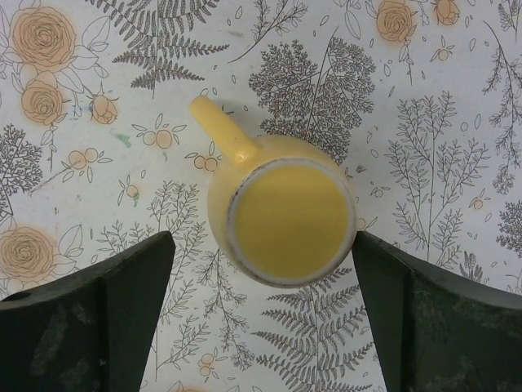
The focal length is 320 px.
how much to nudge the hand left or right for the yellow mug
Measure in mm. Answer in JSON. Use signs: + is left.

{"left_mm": -9}

